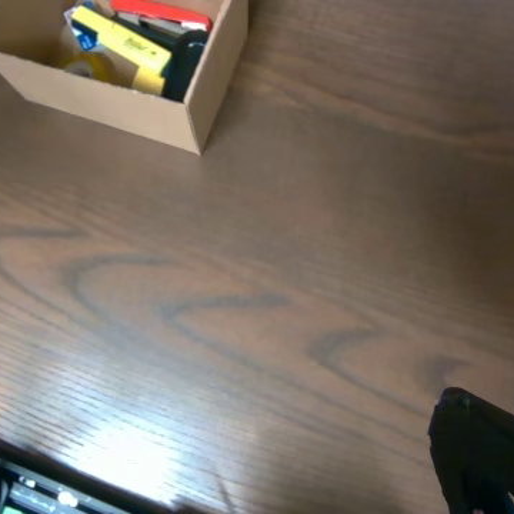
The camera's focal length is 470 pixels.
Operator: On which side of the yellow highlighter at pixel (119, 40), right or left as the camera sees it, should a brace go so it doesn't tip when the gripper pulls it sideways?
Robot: right
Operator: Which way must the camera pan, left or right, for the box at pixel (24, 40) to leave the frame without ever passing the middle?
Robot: right
